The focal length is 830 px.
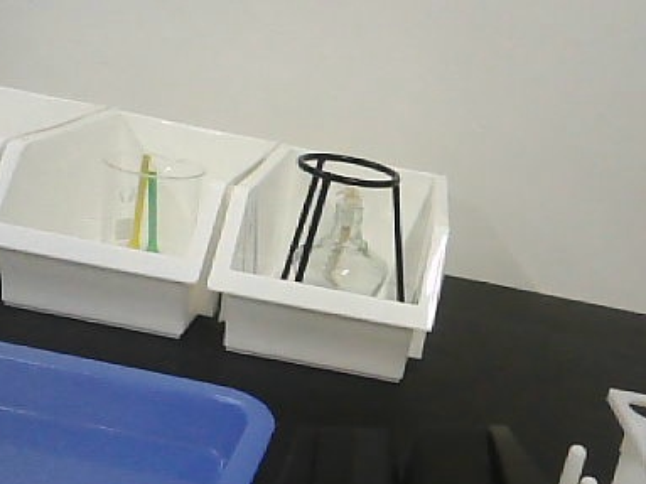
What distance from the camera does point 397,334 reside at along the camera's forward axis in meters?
0.565

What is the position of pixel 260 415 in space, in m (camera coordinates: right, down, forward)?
(-0.033, 0.094, 0.454)

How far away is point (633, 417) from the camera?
0.377 meters

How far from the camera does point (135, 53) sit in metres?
0.821

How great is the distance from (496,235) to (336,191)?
10.14 inches

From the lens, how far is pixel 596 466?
0.513m

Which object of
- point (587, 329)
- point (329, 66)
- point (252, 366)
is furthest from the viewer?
point (329, 66)

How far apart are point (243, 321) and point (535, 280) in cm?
36.1

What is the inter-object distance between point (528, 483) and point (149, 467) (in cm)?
37.9

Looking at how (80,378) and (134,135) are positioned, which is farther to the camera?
(134,135)

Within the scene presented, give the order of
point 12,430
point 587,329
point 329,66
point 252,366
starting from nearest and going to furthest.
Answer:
point 12,430 < point 252,366 < point 587,329 < point 329,66

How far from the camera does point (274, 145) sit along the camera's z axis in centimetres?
75.7

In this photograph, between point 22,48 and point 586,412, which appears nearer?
point 586,412

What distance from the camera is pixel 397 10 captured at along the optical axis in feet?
2.539

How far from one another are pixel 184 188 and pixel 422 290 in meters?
0.203

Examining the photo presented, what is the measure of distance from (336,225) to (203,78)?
0.269 m

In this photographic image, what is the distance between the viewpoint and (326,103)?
807mm

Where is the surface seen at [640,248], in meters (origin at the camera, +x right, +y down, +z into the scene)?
(0.311, 0.007, 0.798)

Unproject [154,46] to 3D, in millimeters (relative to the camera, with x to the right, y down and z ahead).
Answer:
(-157, -184, 817)

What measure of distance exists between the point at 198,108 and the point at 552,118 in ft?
1.114

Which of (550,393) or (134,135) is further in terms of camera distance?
(134,135)

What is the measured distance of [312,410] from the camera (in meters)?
0.531

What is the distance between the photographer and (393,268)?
66.8cm
